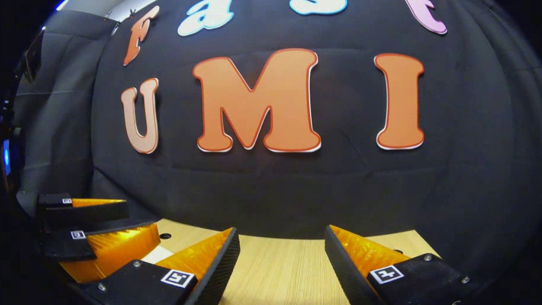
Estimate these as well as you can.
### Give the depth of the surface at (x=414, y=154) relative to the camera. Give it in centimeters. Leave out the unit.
42

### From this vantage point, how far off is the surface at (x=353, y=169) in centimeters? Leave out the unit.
47

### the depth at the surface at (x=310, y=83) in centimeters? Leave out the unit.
43

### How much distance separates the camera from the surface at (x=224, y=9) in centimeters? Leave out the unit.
43

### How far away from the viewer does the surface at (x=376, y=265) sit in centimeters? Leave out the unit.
7

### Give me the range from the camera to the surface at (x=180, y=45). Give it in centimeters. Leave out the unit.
49

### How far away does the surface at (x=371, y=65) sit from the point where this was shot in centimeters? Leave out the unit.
39

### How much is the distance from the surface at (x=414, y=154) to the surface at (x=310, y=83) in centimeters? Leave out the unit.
37

